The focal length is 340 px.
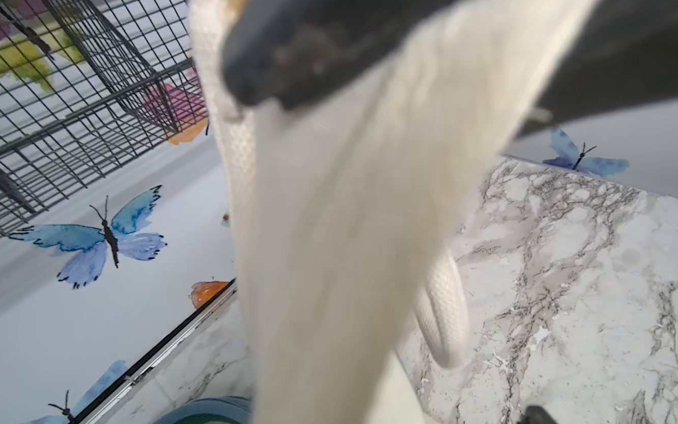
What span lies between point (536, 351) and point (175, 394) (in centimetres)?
43.2

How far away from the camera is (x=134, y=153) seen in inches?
17.82

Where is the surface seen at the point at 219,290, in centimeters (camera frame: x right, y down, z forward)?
(-18.0, 11.6, 57.7)

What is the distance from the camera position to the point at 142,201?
1.557ft

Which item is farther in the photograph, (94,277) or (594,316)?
(94,277)

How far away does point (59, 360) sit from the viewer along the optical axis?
0.470m

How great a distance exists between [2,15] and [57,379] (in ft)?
1.211

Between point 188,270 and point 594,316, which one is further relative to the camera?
point 188,270

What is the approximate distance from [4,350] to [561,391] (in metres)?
0.590

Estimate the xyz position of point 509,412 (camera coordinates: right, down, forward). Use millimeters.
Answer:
(171, 189, 314)

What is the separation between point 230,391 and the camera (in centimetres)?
43.3

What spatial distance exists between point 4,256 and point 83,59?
20.2cm

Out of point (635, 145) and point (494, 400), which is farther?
point (635, 145)

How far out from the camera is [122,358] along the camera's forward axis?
0.515 metres

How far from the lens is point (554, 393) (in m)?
0.310

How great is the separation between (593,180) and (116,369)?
2.423 feet

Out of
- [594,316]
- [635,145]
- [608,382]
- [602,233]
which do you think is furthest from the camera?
[635,145]

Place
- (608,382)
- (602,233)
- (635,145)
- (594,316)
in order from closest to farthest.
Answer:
(608,382) → (594,316) → (602,233) → (635,145)

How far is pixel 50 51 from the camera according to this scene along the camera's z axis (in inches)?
14.88

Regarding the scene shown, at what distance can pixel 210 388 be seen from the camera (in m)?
0.445

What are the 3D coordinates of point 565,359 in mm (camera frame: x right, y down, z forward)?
(244, 149, 328)

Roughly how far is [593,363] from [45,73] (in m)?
0.604

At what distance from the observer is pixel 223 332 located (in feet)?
1.643
